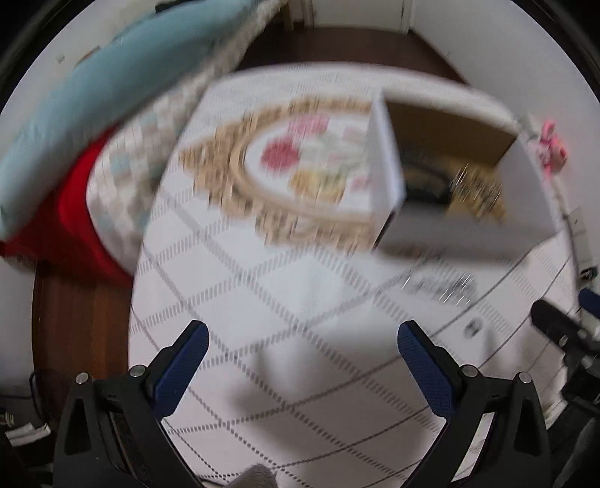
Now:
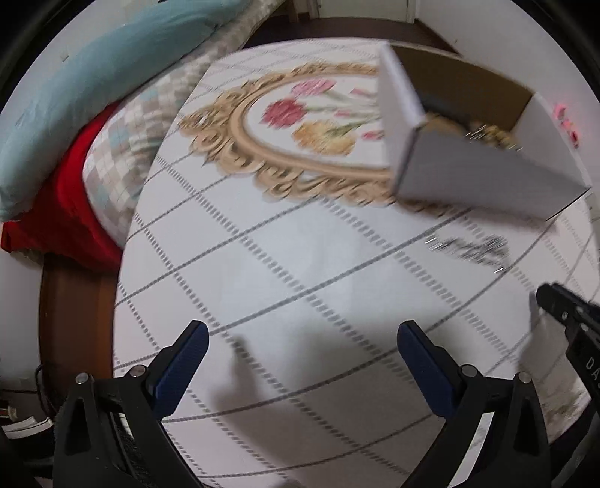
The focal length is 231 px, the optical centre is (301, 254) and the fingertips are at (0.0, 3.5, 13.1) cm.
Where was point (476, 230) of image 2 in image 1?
[448, 269]
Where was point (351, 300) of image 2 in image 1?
[337, 331]
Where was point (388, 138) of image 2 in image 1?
[374, 186]
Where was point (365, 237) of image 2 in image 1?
[349, 280]
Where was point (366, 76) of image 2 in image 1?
[359, 114]
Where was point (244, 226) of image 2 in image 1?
[246, 265]
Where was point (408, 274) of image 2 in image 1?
[385, 310]
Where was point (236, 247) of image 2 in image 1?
[238, 284]
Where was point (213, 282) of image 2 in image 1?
[220, 314]
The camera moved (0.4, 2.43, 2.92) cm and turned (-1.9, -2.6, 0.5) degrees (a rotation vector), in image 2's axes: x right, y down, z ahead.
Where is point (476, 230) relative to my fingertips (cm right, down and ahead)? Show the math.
Match in image 1: (448, 269)
Lens distortion: too large to triangulate
Estimated depth ~ 13.6 cm
Right of the camera ~ 13.2 cm
Down from the camera ~ -1.8 cm
Offset = (right, down, depth) - fingertips = (13.2, -1.8, 13.6) - (0.0, 3.5, 13.1) = (13.2, -5.3, 0.5) cm
Is that point where the fingertips would close? no
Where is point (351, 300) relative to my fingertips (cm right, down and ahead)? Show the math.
Match in image 1: (337, 331)
Lens distortion: too large to triangulate
Estimated depth ~ 13.8 cm
Right of the camera = (x - centre x) * depth / focal length = (351 - 301) * 13.8 / 231 = 3.0 cm
Down from the camera = (y - centre y) * depth / focal length = (300 - 254) * 13.8 / 231 = 2.7 cm
Offset = (right, down, depth) - fingertips = (3.0, 2.7, 13.8) - (0.0, 3.5, 13.1) = (3.0, -0.8, 0.7) cm
Is that point where the fingertips would close? maybe
